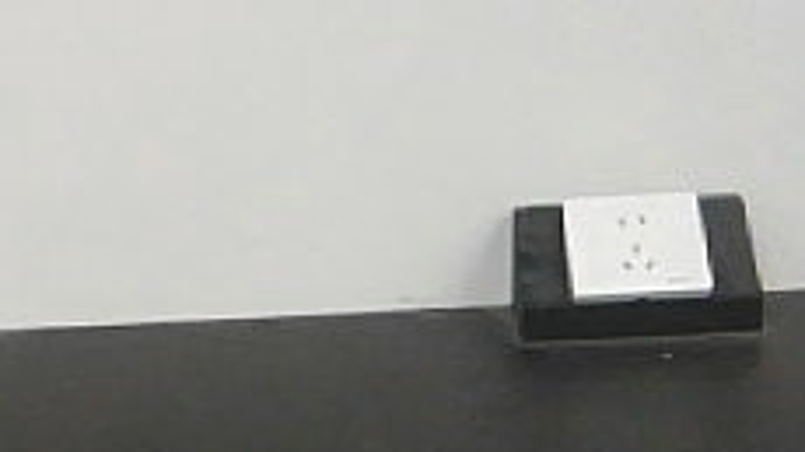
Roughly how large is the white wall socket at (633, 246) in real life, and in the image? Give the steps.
True span ≈ 8.5 cm
Edges: (569, 250), (705, 242)
Apparent span = √((705 - 569)² + (250 - 242)²) = 136 px
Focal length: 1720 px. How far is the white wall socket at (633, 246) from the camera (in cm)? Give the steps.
Depth = focal length · true span / apparent span = 1720 · 8.5 / 136 = 107.5 cm
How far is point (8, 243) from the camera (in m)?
1.206
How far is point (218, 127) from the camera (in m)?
1.160
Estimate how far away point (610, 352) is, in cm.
106.6
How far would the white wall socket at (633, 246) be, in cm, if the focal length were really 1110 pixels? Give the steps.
Depth = focal length · true span / apparent span = 1110 · 8.5 / 136 = 69.4 cm
